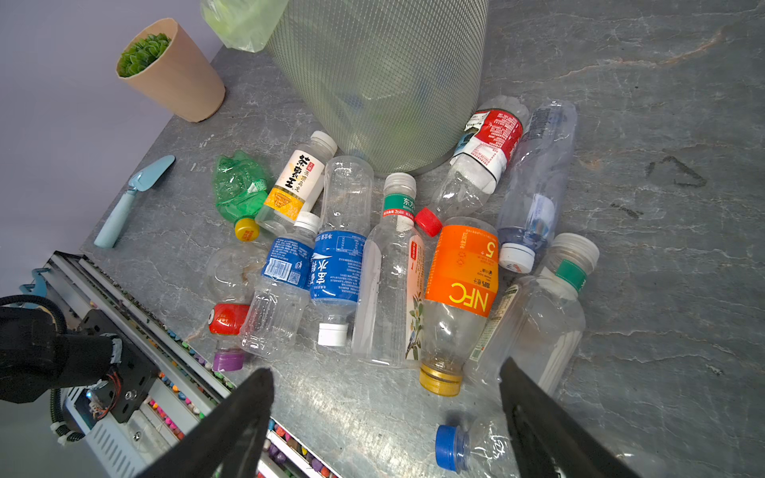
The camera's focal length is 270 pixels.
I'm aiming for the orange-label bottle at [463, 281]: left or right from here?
Looks like right.
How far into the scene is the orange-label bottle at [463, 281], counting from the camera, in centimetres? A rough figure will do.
About 26 cm from the camera.
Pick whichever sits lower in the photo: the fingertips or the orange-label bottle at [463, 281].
The fingertips are lower in the photo.
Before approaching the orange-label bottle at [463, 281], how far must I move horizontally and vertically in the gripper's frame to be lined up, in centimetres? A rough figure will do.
Shift 8 cm to the right and 7 cm down.
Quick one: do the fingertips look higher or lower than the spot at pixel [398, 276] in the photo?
In the photo, the fingertips appear lower than the spot at pixel [398, 276].
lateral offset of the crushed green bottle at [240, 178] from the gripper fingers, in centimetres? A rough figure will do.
My estimate is 23 cm to the left.
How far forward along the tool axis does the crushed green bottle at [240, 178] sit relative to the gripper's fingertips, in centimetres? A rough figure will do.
It's 36 cm.
